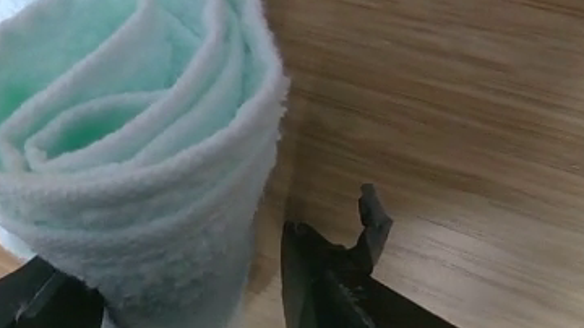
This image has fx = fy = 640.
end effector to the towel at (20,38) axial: 0.011 m
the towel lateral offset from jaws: left: 0.032 m
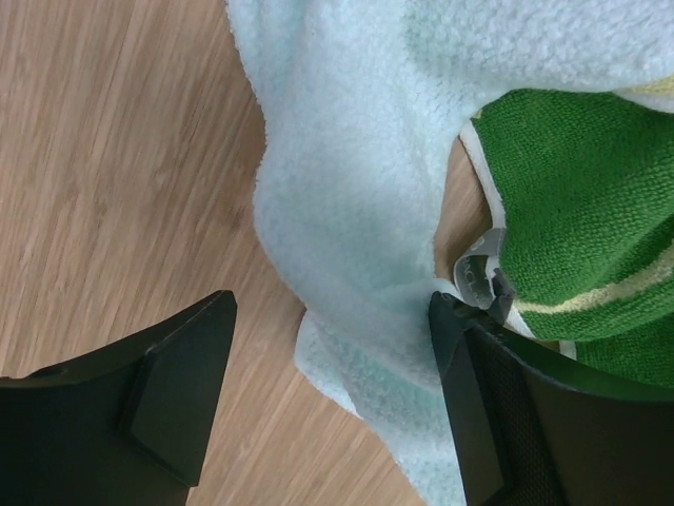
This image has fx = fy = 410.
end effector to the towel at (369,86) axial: 0.039 m
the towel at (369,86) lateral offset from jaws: right: 0.012 m
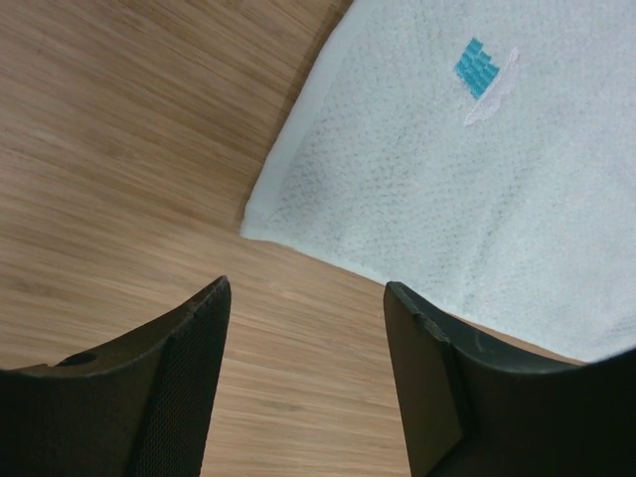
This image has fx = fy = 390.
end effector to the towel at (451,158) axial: 0.075 m
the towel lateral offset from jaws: right: 0.071 m
